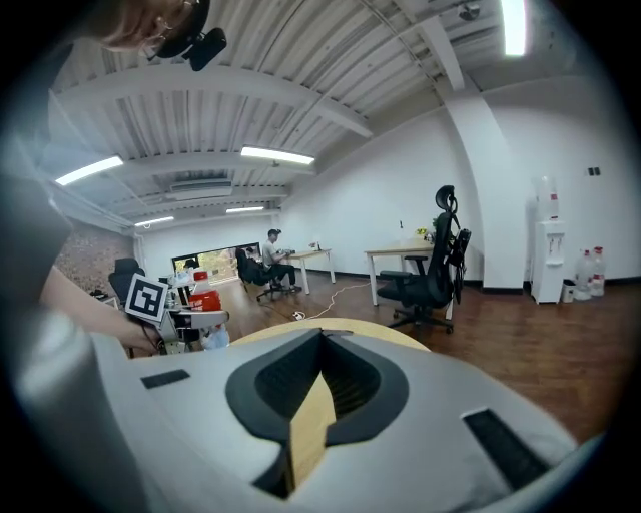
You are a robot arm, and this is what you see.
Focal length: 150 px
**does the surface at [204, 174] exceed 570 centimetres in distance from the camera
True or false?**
False.

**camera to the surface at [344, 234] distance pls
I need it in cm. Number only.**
322.4

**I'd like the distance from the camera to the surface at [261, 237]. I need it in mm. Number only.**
5323

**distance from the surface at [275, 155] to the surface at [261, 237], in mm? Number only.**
3781

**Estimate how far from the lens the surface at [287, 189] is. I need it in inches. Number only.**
175.8

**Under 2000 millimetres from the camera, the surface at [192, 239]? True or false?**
False.

